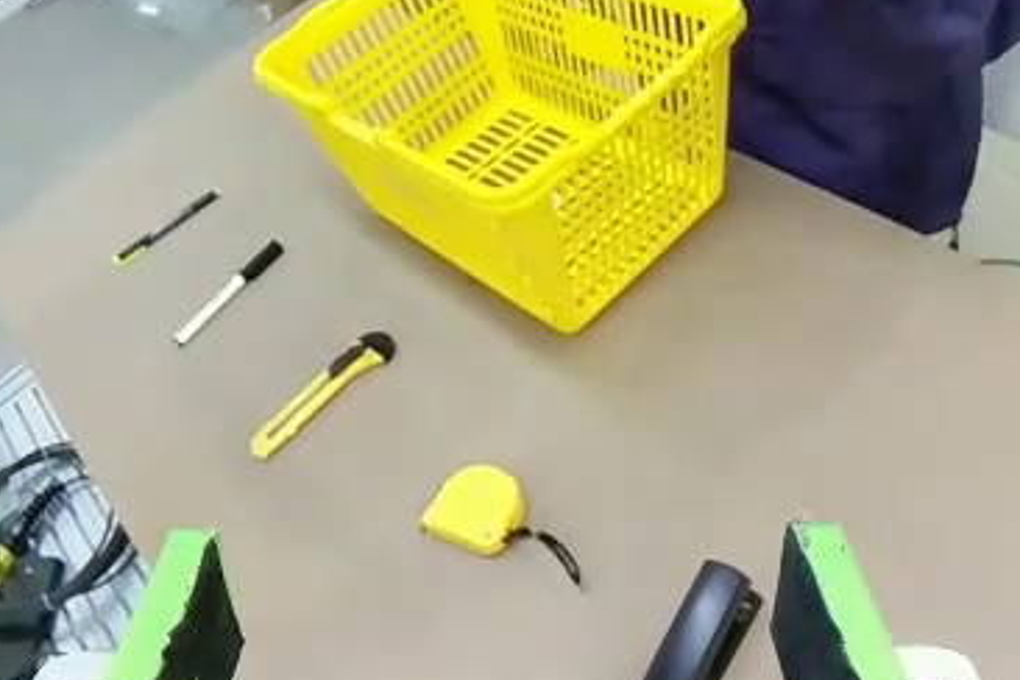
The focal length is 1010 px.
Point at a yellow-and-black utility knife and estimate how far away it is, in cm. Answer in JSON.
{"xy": [324, 394], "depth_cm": 79.7}
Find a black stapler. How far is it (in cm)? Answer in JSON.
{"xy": [689, 661], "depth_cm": 52.3}
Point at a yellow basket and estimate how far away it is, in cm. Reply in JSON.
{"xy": [511, 104], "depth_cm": 99.4}
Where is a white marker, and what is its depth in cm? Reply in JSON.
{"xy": [227, 291], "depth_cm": 93.3}
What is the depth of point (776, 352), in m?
0.709
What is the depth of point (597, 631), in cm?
59.9
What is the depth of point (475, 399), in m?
0.761
